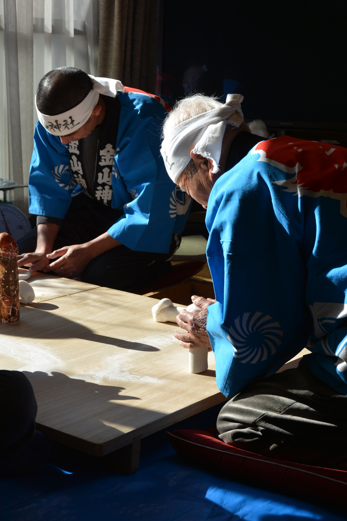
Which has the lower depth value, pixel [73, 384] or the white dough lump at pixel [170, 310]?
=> pixel [73, 384]
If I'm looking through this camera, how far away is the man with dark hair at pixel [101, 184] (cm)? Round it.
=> 255
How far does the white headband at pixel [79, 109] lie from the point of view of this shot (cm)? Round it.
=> 229
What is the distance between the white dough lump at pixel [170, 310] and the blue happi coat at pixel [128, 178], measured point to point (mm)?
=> 677
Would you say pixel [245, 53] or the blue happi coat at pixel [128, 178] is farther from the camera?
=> pixel [245, 53]
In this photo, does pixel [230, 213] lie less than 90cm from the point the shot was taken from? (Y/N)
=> N.
